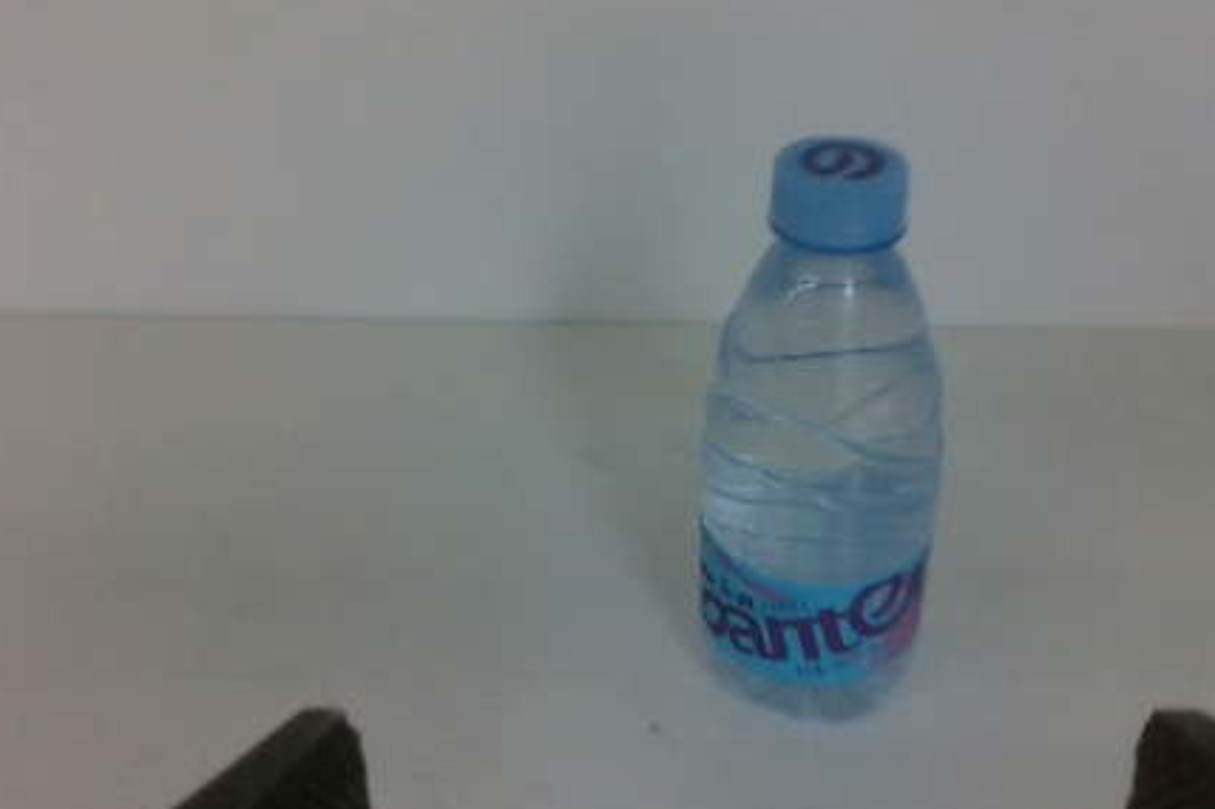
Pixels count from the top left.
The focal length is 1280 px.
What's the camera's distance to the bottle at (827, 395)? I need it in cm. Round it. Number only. 31
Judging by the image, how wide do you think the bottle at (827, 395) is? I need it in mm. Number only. 61
